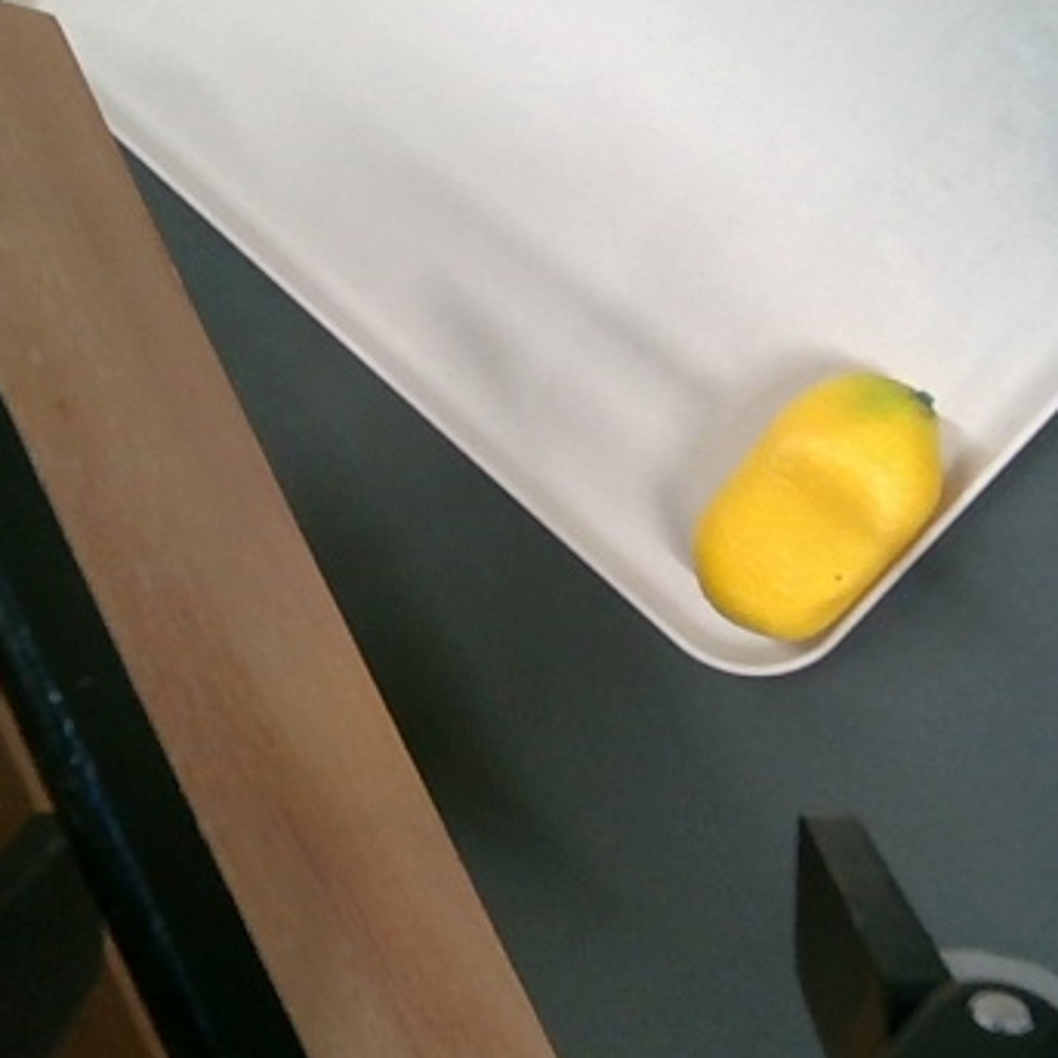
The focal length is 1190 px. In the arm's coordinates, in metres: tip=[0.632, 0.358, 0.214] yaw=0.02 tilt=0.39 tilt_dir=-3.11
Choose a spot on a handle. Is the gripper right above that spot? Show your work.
Handle: pixel (208, 997)
Spot straight below the gripper: (734, 534)
Offset right in the image: about -0.011 m
Offset up in the image: about -0.004 m
Image right, in the arm's axes = (cos(yaw), sin(yaw)) = (cos(0.02), sin(0.02)) = (1.000, 0.020)
Image up, in the arm's axes = (-sin(yaw), cos(yaw)) = (-0.020, 1.000)
Move = offset right * image right + offset up * image up = -0.011 * (1.000, 0.020) + (-0.004) * (-0.020, 1.000) = (-0.011, -0.004) m
Goal = tip + move = (0.632, 0.358) + (-0.011, -0.004) = (0.621, 0.354) m
Distance to move = sqrt((-0.011)^2 + (-0.004)^2) = 0.012 m
Lined up (within 0.02 m)? 0.012 < 0.02, so yes
